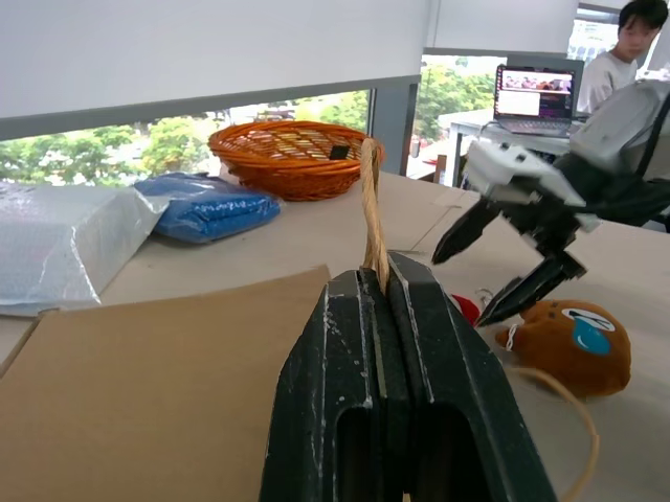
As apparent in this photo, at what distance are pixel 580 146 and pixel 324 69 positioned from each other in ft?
2.66

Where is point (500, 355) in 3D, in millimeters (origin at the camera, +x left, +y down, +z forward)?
(-130, 80, 326)

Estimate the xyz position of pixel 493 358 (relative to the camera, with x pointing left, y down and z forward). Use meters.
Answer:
(-0.024, 0.016, 0.063)

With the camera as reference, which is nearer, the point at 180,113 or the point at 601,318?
the point at 601,318

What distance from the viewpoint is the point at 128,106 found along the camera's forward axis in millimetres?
673

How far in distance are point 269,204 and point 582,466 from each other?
1.351ft

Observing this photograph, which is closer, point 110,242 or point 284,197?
point 110,242

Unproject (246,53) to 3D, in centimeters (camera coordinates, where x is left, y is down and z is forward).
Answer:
(17.5, -39.4, 80.8)

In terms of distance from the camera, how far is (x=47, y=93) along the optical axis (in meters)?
0.59

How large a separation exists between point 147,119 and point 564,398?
715 millimetres

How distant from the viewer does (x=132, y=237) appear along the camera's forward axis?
44.1cm

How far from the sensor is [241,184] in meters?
0.62

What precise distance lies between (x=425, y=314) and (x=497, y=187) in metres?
0.21

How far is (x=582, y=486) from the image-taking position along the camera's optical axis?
0.795ft

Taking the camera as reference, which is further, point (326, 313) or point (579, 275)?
point (579, 275)

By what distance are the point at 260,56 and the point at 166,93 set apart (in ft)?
0.72

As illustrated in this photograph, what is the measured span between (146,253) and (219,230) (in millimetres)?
85

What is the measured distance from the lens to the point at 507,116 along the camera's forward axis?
53.61 inches

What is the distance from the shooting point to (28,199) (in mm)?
391

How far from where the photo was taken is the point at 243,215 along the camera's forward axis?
500mm

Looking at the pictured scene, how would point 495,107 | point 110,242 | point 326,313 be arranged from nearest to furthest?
point 326,313
point 110,242
point 495,107

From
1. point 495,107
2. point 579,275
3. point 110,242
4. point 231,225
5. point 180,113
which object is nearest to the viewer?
point 579,275

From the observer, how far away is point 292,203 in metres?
0.61
